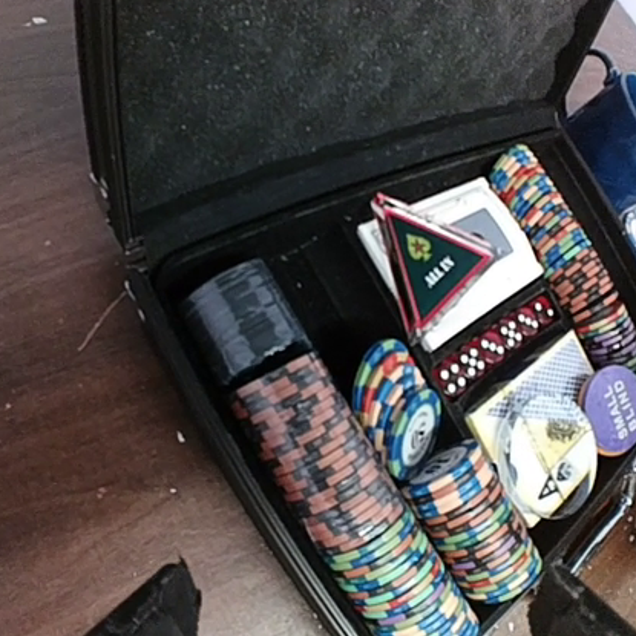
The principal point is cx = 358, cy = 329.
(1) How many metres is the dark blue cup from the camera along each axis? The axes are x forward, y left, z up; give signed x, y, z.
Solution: (0.287, -0.175, 0.126)
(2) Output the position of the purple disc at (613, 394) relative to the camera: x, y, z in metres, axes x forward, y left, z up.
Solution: (0.253, -0.136, -0.035)
